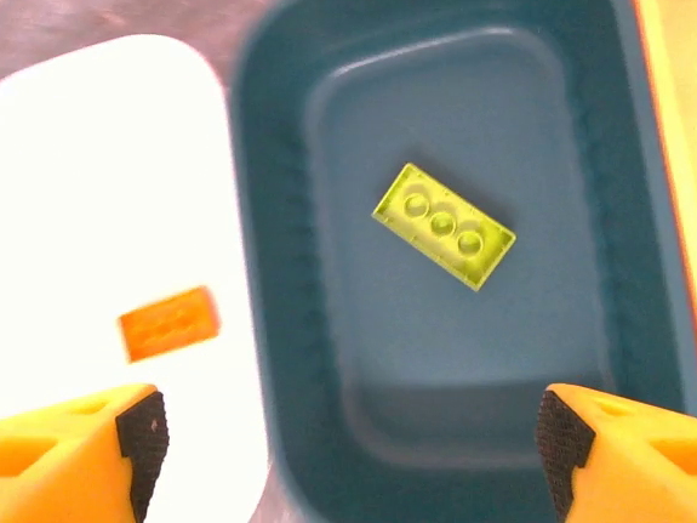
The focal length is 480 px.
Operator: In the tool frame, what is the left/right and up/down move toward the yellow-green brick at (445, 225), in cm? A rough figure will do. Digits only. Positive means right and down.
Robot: 5, 3
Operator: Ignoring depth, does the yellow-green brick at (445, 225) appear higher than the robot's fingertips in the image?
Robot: yes
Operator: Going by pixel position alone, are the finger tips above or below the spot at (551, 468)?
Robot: above
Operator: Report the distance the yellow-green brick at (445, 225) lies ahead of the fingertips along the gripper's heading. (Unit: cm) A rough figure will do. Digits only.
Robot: 14
